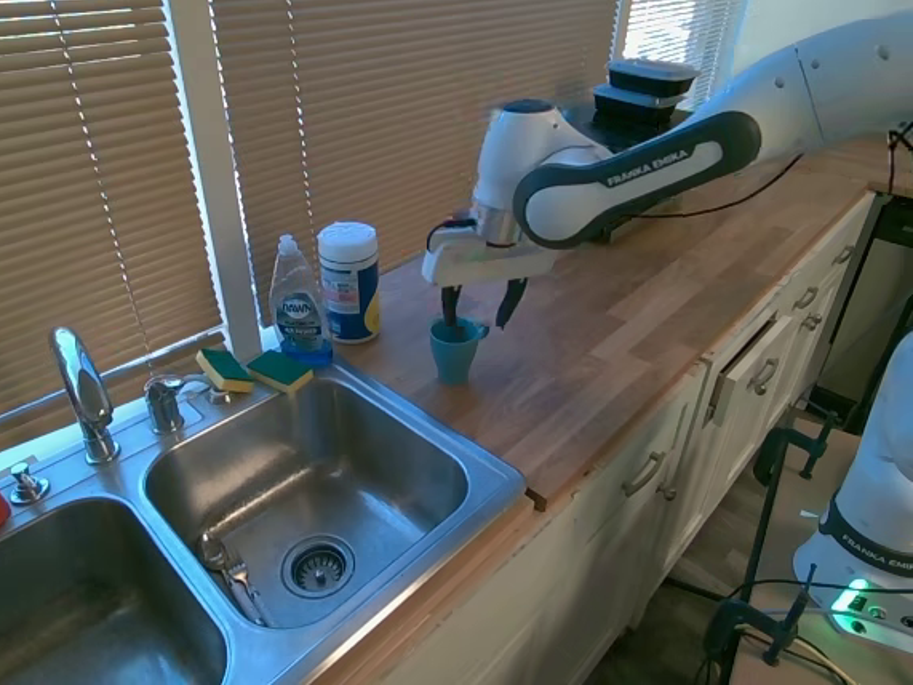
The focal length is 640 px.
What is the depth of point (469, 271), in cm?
90.7
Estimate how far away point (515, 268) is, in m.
0.93
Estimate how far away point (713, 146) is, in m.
0.64
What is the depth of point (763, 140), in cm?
64.0
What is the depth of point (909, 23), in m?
0.58
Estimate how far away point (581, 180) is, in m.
0.70
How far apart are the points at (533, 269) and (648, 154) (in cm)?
30.6
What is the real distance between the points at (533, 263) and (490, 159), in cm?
19.1
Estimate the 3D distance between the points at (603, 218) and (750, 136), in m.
0.16
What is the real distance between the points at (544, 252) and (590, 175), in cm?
24.8
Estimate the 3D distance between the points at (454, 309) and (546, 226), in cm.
25.9
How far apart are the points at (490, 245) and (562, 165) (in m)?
0.18
